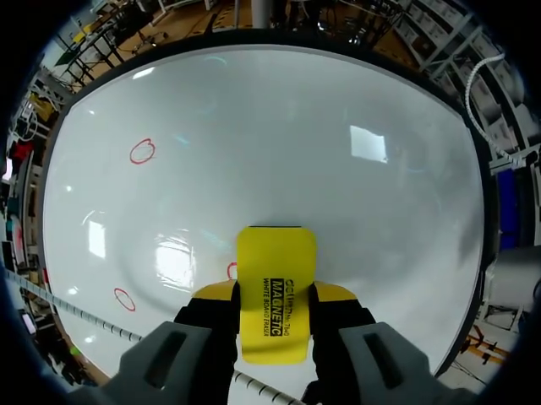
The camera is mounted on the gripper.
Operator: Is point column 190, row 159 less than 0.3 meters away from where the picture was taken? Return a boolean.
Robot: True
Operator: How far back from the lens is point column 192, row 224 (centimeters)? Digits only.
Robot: 13.1
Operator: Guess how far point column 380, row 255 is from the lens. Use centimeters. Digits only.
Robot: 13.3
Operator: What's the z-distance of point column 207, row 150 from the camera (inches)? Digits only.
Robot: 5.4
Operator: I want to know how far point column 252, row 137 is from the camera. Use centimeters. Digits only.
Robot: 13.9
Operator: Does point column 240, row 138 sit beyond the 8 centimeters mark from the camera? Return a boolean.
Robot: True
